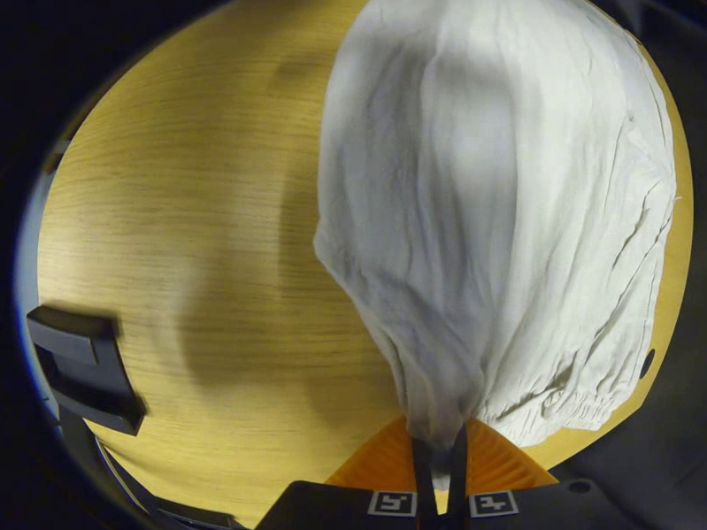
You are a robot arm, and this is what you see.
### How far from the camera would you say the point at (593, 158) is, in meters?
0.119 m

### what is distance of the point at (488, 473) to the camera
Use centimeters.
6.3 cm

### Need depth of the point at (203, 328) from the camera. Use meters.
0.100 m

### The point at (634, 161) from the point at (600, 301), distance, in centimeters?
14.5 cm

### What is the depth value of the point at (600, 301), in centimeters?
13.9 cm

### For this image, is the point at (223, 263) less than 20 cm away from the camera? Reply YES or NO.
YES

